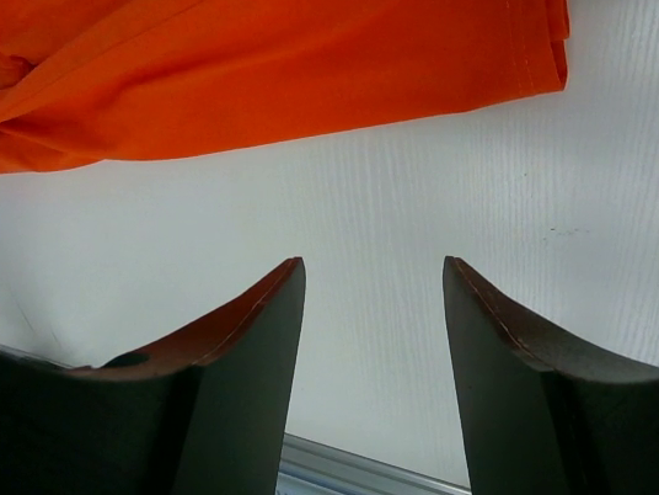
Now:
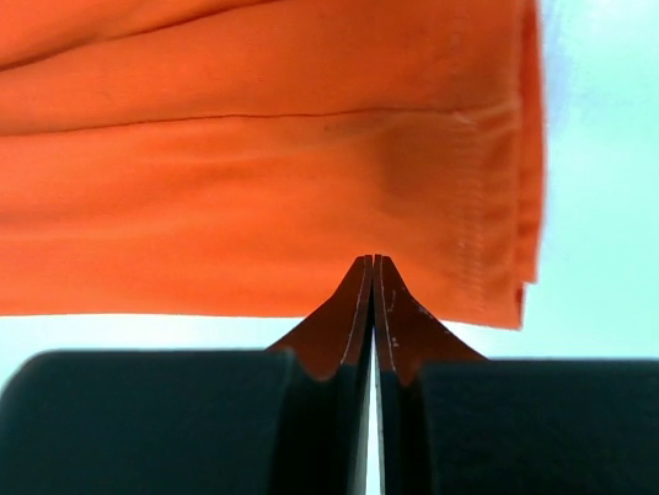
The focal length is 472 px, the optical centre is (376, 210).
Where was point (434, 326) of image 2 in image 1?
on the gripper
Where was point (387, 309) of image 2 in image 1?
on the gripper
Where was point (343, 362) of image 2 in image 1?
on the gripper
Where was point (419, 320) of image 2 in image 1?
on the gripper
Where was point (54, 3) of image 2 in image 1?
out of view
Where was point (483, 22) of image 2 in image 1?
out of view
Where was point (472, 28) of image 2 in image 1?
out of view
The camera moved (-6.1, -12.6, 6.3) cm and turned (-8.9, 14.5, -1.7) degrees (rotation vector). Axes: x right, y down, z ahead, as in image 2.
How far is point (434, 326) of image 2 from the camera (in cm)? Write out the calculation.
Same point in image 1: it moves with the camera, so can't triangulate
Depth by eye ≈ 8.9 cm
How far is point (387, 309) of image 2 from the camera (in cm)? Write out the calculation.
Same point in image 1: it moves with the camera, so can't triangulate
Depth by eye ≈ 9.7 cm
